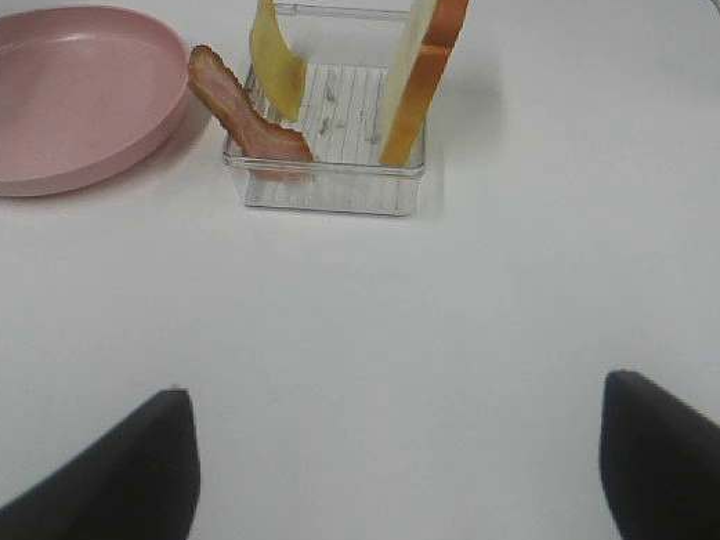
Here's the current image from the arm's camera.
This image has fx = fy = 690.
How far from the camera would you say point (x=401, y=68) is?
a. 222 mm
b. 324 mm
c. 474 mm
c.
Distance from point (x=346, y=256) to point (x=712, y=274)?
a. 475 mm
b. 236 mm
c. 955 mm
d. 117 mm
b.
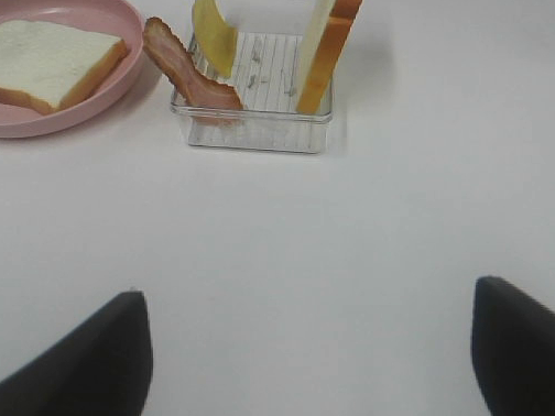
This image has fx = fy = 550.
How far from the camera would you say point (x=208, y=332) is?
a. 779 mm
b. 374 mm
b.
Distance from point (x=306, y=111) to point (x=208, y=332)?
a. 439 mm
b. 908 mm
c. 213 mm
c.
